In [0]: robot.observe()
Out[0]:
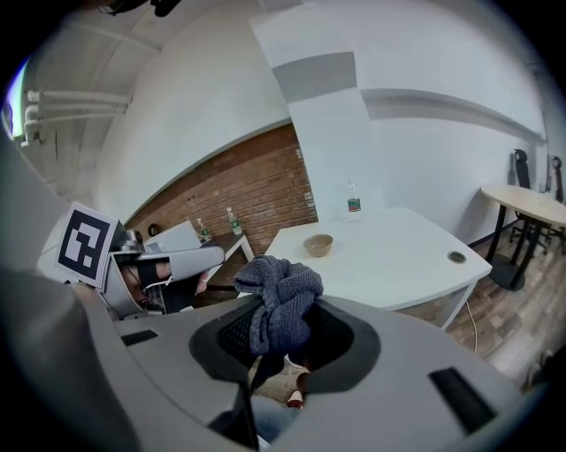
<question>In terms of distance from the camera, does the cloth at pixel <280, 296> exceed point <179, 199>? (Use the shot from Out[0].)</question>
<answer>No</answer>
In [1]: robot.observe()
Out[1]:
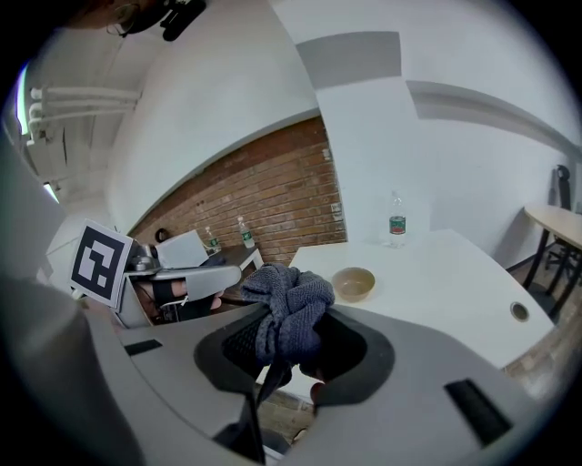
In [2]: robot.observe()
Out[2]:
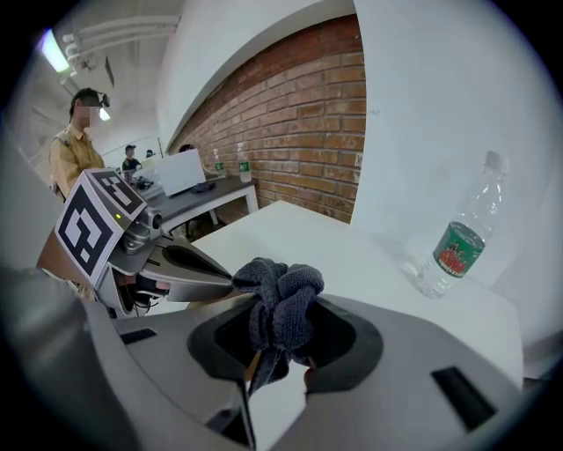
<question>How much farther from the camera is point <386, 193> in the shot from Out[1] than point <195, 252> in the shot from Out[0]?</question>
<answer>33.6 cm</answer>
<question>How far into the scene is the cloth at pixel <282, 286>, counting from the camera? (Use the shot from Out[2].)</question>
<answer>8.4 cm</answer>
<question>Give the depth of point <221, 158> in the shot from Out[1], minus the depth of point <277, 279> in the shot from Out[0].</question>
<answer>63.8 cm</answer>
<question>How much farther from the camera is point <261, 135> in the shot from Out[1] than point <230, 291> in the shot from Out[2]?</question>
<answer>47.1 cm</answer>
